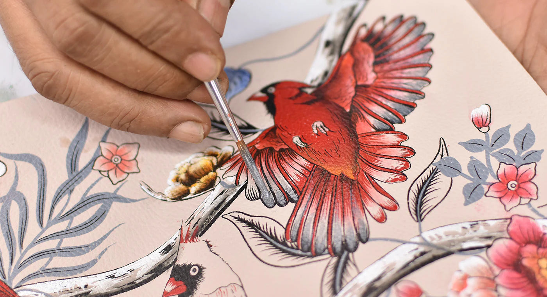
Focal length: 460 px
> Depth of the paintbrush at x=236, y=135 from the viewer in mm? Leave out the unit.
177
